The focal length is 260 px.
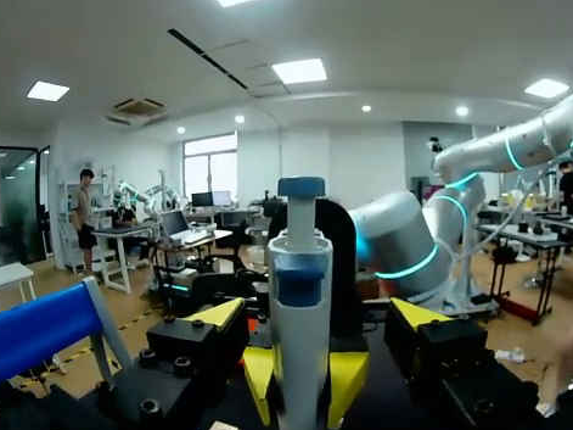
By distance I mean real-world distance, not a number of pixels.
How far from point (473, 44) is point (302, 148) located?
3.923 meters

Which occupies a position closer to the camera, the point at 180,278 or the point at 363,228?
the point at 363,228

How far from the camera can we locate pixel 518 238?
1.454m

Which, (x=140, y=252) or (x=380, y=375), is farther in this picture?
(x=140, y=252)

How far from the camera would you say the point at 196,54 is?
7.407 feet

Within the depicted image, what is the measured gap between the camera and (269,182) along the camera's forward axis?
5485mm

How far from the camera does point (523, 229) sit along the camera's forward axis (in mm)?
1583

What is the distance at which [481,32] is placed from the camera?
4.796 feet

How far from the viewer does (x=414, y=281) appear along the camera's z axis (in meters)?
0.317

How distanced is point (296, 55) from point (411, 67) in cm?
147.0

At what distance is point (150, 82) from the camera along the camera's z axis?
270.3cm

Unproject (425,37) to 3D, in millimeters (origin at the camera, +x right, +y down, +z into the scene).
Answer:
(1334, -1785, 1849)

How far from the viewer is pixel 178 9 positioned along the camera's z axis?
144.4cm

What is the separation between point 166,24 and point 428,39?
253.0 cm

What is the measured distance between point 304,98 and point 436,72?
1.980m

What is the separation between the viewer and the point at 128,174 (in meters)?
4.632

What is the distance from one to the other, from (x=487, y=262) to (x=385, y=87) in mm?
3110

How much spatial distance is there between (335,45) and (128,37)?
6.909 ft

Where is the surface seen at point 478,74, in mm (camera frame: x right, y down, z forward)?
(2488, -1860, 2329)

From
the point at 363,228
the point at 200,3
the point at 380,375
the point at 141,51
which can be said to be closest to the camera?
the point at 363,228

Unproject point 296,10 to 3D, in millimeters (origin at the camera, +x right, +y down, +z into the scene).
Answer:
(27, -1705, 1665)

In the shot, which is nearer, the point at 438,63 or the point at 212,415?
the point at 212,415

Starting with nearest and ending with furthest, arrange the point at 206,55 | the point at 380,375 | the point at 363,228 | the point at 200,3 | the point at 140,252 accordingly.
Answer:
the point at 363,228, the point at 380,375, the point at 200,3, the point at 206,55, the point at 140,252
